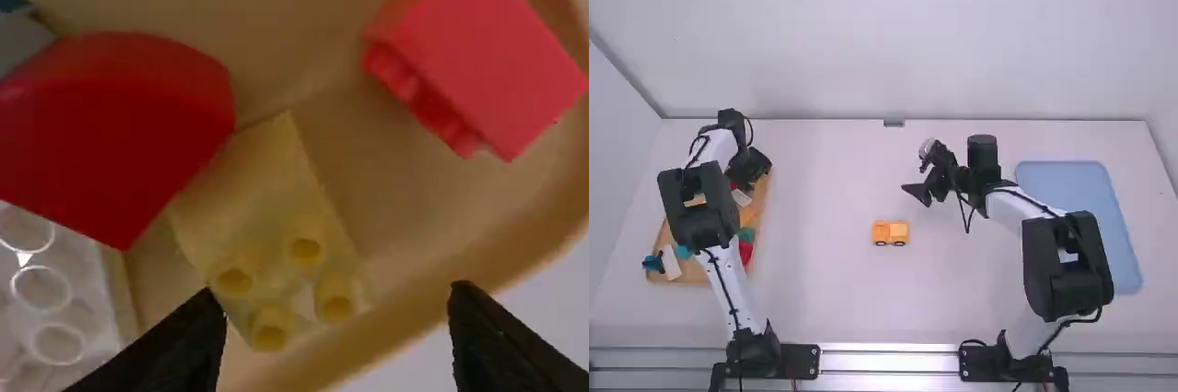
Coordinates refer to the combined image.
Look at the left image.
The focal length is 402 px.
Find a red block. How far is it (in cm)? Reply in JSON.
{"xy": [493, 54], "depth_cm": 6.4}
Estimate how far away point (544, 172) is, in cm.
10.7
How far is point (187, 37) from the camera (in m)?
0.088
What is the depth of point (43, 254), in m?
0.088
